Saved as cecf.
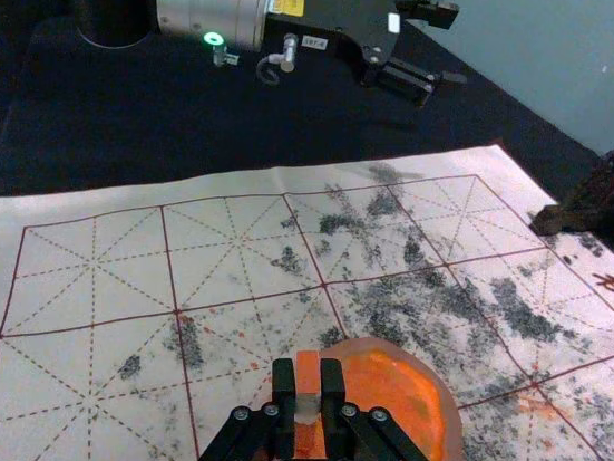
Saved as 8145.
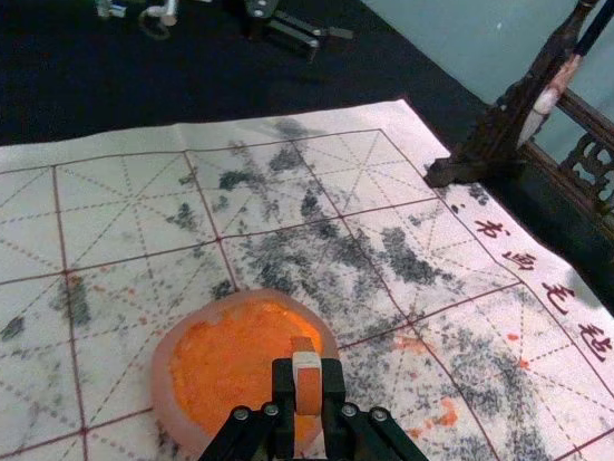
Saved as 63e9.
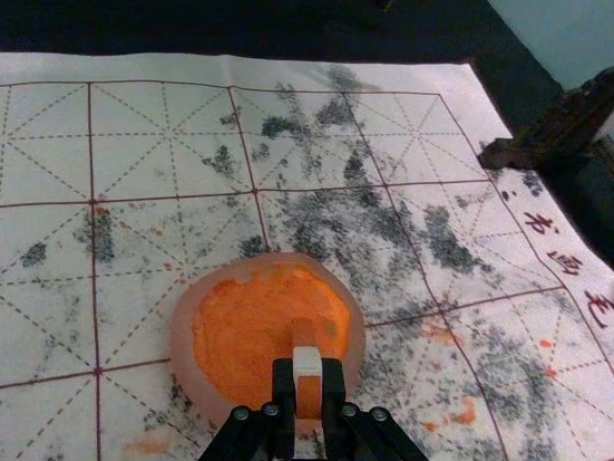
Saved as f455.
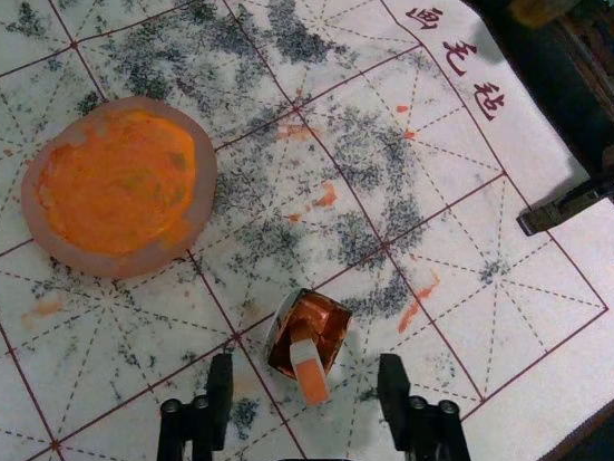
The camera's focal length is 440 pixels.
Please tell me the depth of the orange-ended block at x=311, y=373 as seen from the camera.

Estimated at 6.7 inches.

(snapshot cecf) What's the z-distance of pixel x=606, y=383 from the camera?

Somewhere near 10.6 inches.

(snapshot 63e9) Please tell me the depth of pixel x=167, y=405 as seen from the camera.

I'd say 8.1 inches.

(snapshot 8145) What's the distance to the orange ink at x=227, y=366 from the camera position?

About 9.1 inches from the camera.

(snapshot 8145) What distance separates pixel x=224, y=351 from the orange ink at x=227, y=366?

Somewhere around 0.4 inches.

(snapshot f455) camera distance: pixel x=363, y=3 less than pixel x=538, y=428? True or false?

False.

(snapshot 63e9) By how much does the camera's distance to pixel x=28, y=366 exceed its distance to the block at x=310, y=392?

by 1.7 inches

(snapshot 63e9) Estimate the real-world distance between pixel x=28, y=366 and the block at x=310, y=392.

roughly 5.5 inches

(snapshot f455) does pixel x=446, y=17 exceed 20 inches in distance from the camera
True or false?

False.

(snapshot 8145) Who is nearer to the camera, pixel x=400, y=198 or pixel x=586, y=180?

pixel x=586, y=180

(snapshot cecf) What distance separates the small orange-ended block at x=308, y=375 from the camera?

6.1 inches or so.

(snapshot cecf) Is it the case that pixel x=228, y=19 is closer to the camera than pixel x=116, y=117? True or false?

True.

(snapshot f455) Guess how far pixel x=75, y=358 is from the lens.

8.4 inches from the camera.

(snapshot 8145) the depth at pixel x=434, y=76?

Its depth is about 21.1 inches.

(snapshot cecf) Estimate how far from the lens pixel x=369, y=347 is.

Estimated at 10.0 inches.

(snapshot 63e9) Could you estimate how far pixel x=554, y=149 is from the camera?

Estimated at 14.1 inches.

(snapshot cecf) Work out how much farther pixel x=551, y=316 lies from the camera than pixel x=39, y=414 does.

That's about 3.8 inches.

